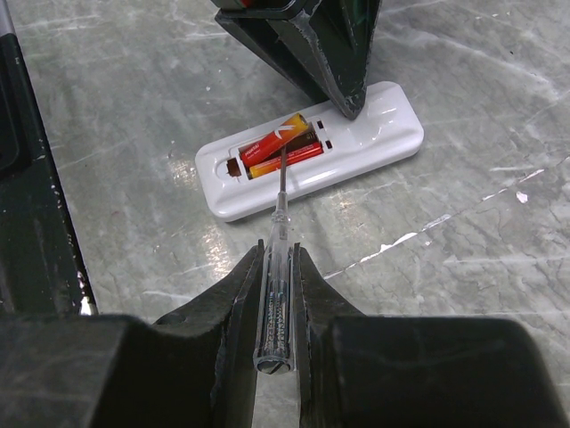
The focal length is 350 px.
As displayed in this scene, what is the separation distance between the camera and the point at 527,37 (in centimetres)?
22.5

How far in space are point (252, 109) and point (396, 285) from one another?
14.3 centimetres

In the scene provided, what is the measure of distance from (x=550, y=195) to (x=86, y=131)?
0.980 feet

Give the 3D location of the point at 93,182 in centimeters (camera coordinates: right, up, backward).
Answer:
(-13.2, 2.0, -23.2)

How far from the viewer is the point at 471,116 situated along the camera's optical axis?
21.6 cm

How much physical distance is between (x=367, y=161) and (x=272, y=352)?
0.413 ft

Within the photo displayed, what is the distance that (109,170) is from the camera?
23.3cm

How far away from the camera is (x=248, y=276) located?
0.107m

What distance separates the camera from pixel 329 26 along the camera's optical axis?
0.158 meters

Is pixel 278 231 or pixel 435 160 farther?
pixel 435 160

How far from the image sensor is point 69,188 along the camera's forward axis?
0.233m

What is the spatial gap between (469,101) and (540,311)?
0.423 feet

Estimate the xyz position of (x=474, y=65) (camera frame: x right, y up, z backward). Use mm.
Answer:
(118, 95, -224)

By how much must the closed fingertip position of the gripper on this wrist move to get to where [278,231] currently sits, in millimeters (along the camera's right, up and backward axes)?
(0, 10, 0)

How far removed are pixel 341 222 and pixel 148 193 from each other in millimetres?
125

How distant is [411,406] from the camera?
0.097 feet

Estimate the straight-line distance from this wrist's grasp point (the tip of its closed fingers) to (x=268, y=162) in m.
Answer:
0.070

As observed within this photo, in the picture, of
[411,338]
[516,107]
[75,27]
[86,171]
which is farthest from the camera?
[75,27]

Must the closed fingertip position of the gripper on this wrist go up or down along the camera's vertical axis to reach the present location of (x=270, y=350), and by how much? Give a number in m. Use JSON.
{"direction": "down", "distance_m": 0.023}

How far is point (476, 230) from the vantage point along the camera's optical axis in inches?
7.82

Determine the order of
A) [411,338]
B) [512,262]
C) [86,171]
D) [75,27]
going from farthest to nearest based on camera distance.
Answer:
[75,27] > [86,171] > [512,262] > [411,338]

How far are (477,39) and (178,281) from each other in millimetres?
246

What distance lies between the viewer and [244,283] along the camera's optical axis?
0.101 meters

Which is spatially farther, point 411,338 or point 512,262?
point 512,262

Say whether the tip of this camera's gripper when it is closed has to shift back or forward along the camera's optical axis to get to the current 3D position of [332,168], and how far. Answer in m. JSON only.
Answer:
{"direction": "forward", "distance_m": 0.049}

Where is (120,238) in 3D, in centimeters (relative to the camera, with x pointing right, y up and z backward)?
(-10.8, -1.7, -22.0)

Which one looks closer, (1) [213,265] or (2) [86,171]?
(1) [213,265]
